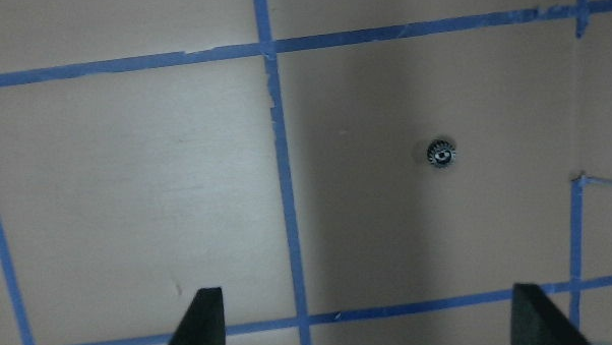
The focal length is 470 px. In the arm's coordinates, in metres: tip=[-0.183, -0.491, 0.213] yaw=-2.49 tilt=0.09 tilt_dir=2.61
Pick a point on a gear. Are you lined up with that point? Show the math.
Gear: pixel (442, 154)
Going straight down, the gripper lands at: (335, 143)
Offset right in the image ≈ 0.087 m
Offset up in the image ≈ -0.013 m
Image right, in the arm's axes = (cos(yaw), sin(yaw)) = (cos(-2.49), sin(-2.49)) = (-0.795, -0.606)
Image up, in the arm's axes = (-sin(yaw), cos(yaw)) = (0.606, -0.795)
Move = offset right × image right + offset up × image up = 0.087 × (-0.795, -0.606) + (-0.013) × (0.606, -0.795) = (-0.077, -0.042) m
Goal = tip + move = (-0.183, -0.491) + (-0.077, -0.042) = (-0.260, -0.533) m
Length of the move = √((-0.077)² + (-0.042)²) = 0.088 m
Lined up (within 0.02 m)? 0.088 ≥ 0.02, so no
